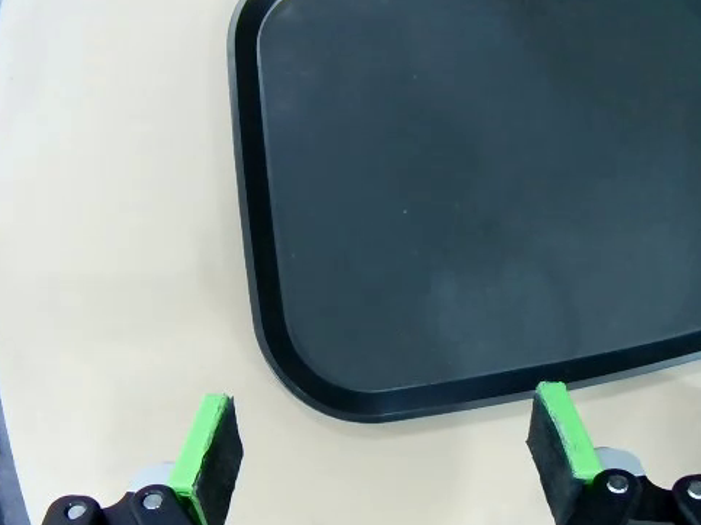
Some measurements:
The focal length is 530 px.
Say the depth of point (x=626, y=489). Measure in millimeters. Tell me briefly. The camera is separated from point (x=626, y=489) by 87 mm.
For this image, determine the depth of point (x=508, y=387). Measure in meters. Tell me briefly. Point (x=508, y=387) appears at a camera distance of 0.258 m.
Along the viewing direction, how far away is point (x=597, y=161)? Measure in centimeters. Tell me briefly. The camera is separated from point (x=597, y=161) by 27.0 cm.
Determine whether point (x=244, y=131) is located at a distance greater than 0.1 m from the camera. Yep.
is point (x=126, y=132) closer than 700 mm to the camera Yep.
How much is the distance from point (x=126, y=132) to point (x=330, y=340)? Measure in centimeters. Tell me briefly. Measured in 3D, the distance from point (x=126, y=132) to point (x=330, y=340) is 16.5 cm.
